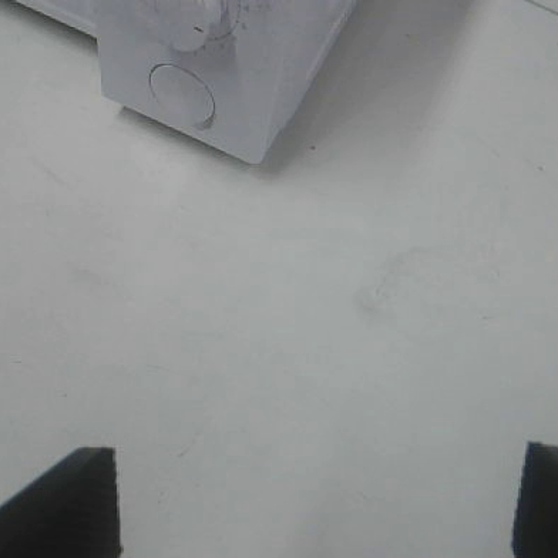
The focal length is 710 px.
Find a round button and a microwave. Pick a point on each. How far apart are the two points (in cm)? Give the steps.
Round button: at (182, 96), depth ~ 35.8 cm
Microwave: at (221, 70), depth ~ 33.3 cm
Difference in the image plane ~ 2.3 cm
Depth difference = 35.8 - 33.3 = 2.5 cm
Straight-line distance = sqrt(difference in the image plane**2 + depth difference**2) = sqrt(2.3**2 + 2.5**2) = 3.4 cm
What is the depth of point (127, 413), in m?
0.329
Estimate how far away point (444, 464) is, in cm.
35.2
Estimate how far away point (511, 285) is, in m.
0.410
